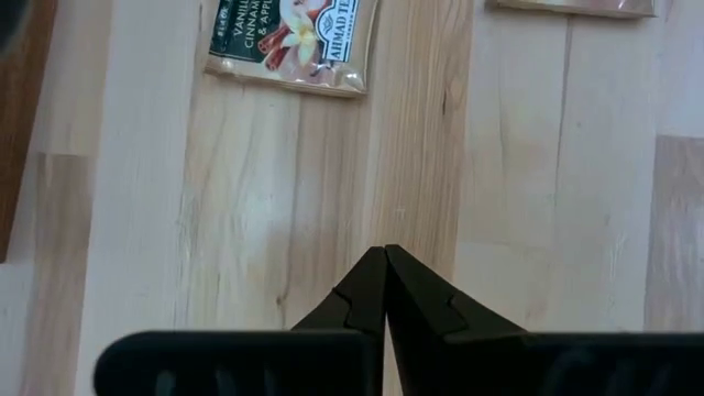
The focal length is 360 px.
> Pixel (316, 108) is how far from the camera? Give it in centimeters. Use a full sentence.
The range from the camera to pixel (316, 108) is 16.9 centimeters.
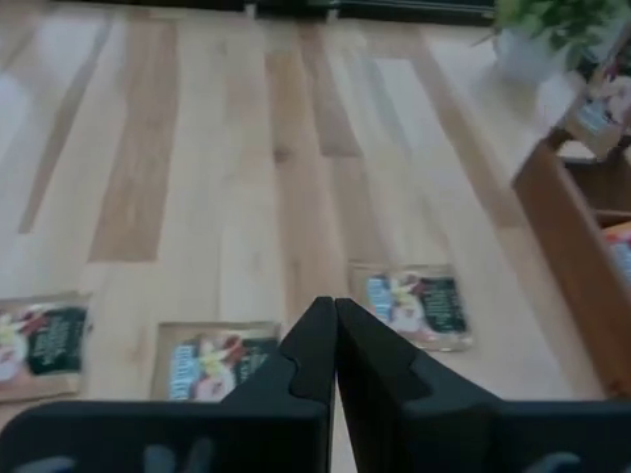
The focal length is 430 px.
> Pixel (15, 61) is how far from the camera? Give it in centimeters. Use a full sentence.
The range from the camera to pixel (15, 61) is 41.6 centimeters.
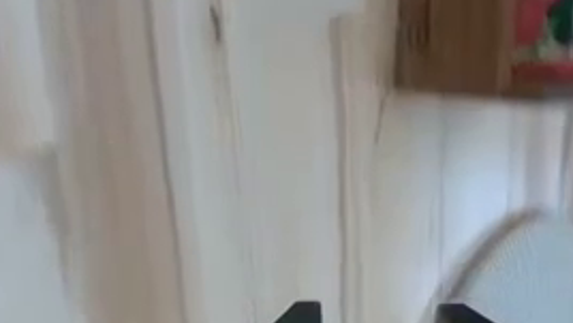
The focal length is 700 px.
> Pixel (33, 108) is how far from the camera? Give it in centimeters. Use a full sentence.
The range from the camera to pixel (33, 108) is 18.8 centimeters.
